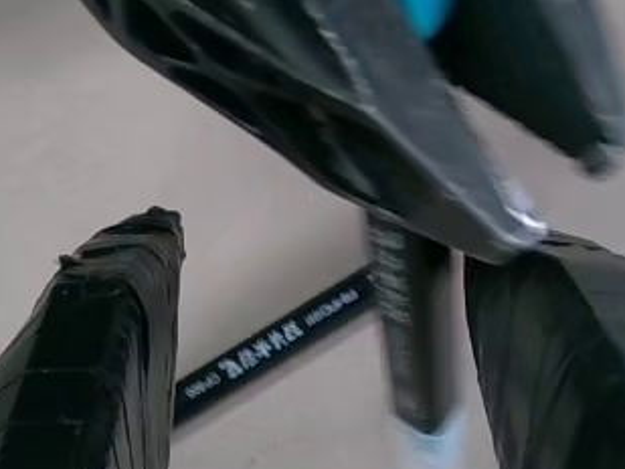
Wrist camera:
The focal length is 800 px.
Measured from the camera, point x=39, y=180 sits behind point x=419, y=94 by 13.7 centimetres.
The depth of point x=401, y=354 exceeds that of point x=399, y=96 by 3.9 centimetres.
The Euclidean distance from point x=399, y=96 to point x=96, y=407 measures 3.5 centimetres.
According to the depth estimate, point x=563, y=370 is 7.3 centimetres from the camera.
